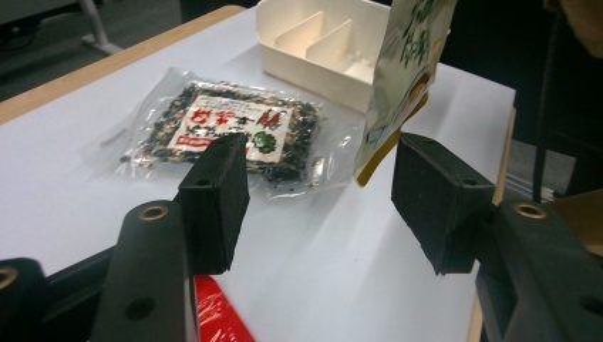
point x=195, y=217 depth value: 7.9cm.
3D distance between the red packet at x=222, y=318 and the white divided tray at x=320, y=43: 35.8cm.
the red packet at x=222, y=318 camera distance: 22.7cm.
measured distance point x=39, y=124 to point x=350, y=329: 39.6cm.
depth of the white divided tray at x=320, y=43: 42.6cm.
point x=498, y=272 range from camera: 7.0cm.
which farther point x=39, y=124 vs point x=350, y=329: Point x=39, y=124.
measured depth of point x=312, y=36: 48.1cm.
